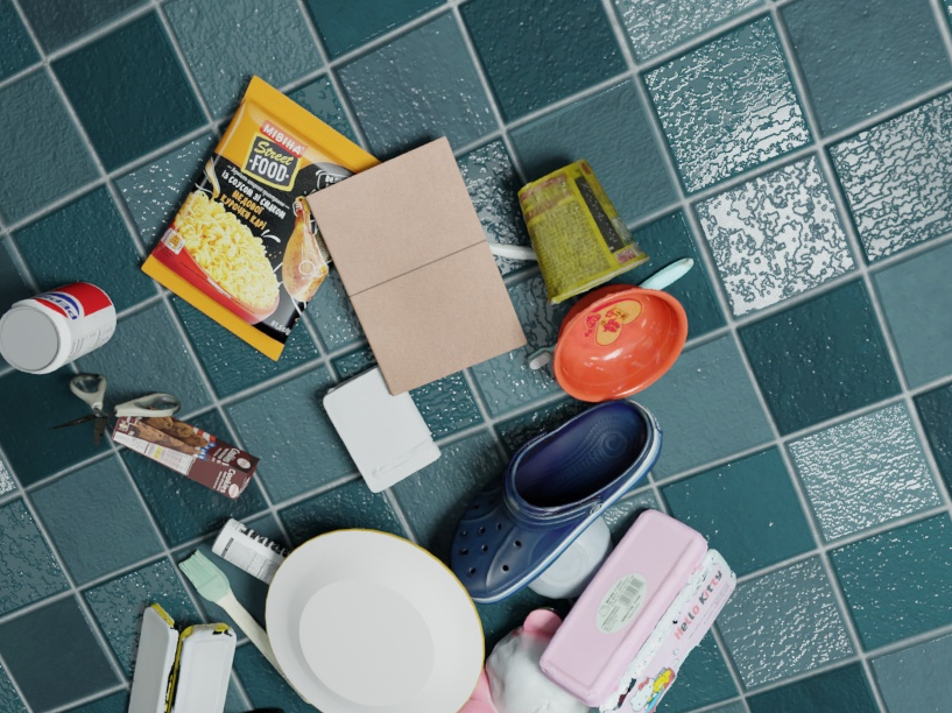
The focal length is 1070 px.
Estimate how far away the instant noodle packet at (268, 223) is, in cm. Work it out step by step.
Edges: (320, 118), (207, 314)
Real size across the view ≈ 21.9 cm
Size in the image = √((320 − 207)² + (314 − 118)²) = 226 px
Distance from the camera = focal length × real size ÷ size in the image = 1070 × 21.9 ÷ 226 = 103.7 cm
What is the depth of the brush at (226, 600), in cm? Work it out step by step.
Edges: (179, 567), (285, 674)
Real size across the view ≈ 16.5 cm
Size in the image = √((285 − 179)² + (674 − 567)²) = 151 px
Distance from the camera = focal length × real size ÷ size in the image = 1070 × 16.5 ÷ 151 = 116.9 cm
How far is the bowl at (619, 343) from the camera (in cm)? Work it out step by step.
Edges: (555, 343), (685, 343)
Real size across the view ≈ 12.0 cm
Size in the image = 685 − 555 = 130 px
Distance from the camera = focal length × real size ÷ size in the image = 1070 × 12.0 ÷ 130 = 98.8 cm
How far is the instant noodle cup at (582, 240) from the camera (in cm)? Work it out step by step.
Edges: (548, 173), (600, 284)
Real size across the view ≈ 11.1 cm
Size in the image = √((600 − 548)² + (284 − 173)²) = 123 px
Distance from the camera = focal length × real size ÷ size in the image = 1070 × 11.1 ÷ 123 = 96.6 cm
